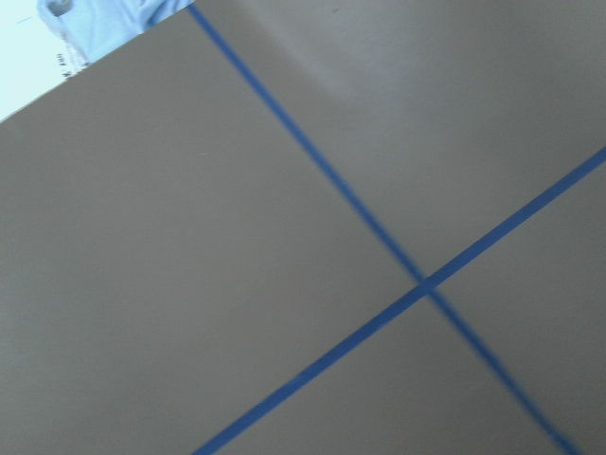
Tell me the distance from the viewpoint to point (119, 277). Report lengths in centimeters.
40.9
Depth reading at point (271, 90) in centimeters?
45.4
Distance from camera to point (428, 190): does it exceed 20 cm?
yes
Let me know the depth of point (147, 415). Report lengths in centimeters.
36.7
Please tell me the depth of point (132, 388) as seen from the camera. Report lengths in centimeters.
37.5
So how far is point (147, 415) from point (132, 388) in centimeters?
2.7
